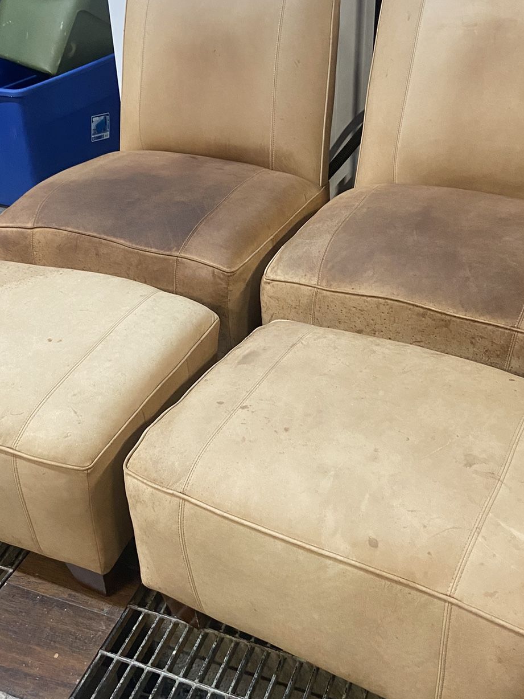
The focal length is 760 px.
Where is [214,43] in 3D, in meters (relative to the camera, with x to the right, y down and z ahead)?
(-0.11, -0.69, 1.68)

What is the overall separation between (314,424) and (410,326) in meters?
0.36

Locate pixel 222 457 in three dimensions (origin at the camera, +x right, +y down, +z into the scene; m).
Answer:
(-0.05, 0.14, 1.00)

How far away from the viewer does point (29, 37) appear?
2.46 meters

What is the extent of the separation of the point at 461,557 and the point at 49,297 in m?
0.83

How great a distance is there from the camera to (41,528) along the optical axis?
116cm

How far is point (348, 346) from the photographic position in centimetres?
118

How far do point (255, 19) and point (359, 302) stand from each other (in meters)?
0.73

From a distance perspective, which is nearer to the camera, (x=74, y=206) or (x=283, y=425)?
(x=283, y=425)

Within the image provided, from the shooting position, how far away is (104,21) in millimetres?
2534

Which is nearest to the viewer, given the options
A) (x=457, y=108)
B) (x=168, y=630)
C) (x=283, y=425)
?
(x=283, y=425)

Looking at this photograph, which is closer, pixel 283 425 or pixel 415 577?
pixel 415 577

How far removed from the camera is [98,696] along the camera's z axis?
117 centimetres

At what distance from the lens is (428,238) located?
136cm

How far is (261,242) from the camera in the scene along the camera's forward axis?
4.96 feet

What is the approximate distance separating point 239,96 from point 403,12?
39cm

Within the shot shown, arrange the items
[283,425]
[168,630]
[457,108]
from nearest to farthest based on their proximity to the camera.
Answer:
[283,425]
[168,630]
[457,108]

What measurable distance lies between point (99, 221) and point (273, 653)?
87cm

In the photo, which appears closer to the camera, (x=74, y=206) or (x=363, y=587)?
(x=363, y=587)

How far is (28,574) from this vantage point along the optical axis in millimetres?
1316

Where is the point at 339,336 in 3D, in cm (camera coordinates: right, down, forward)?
(12, -2, 122)

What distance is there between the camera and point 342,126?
84.5 inches

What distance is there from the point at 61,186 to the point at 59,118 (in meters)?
0.87
